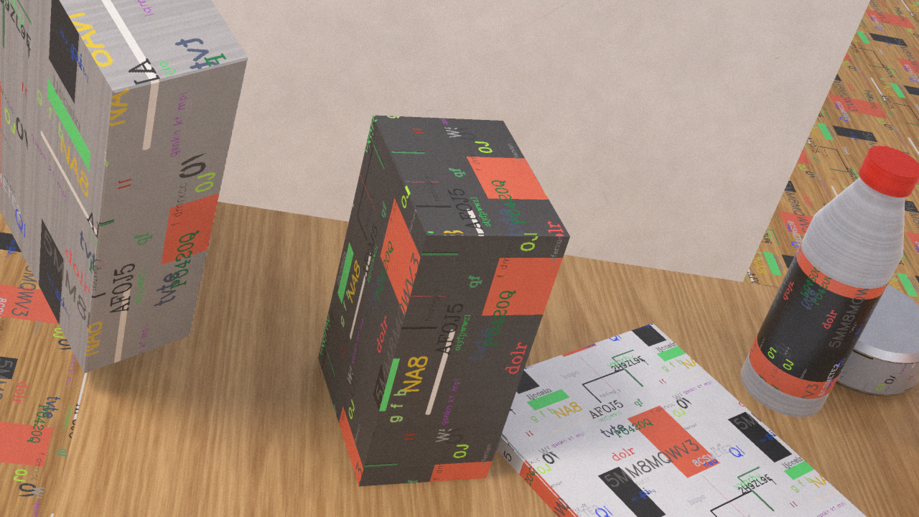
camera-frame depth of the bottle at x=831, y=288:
0.74 metres.
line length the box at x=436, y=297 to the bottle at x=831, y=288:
0.26 metres.
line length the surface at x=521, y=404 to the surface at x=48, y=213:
0.27 metres.
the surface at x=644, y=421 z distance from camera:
0.74 metres.
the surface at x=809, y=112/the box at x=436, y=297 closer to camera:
The box at x=436, y=297.
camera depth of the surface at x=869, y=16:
3.42 metres.
